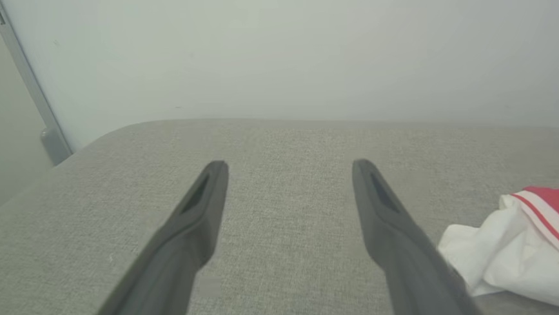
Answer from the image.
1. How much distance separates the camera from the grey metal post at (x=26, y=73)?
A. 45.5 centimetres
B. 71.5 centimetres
B. 71.5 centimetres
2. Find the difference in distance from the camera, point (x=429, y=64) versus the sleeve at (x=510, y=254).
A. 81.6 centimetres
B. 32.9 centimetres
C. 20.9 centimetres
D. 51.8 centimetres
B. 32.9 centimetres
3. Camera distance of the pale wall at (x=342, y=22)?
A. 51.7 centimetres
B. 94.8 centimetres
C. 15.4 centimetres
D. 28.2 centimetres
A. 51.7 centimetres
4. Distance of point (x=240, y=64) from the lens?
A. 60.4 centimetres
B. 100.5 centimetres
A. 60.4 centimetres
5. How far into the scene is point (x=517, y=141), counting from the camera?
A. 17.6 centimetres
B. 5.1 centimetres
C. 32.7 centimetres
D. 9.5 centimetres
C. 32.7 centimetres
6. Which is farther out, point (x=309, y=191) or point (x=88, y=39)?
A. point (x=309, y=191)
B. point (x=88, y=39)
B. point (x=88, y=39)
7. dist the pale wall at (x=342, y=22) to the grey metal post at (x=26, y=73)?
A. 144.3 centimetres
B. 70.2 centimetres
B. 70.2 centimetres
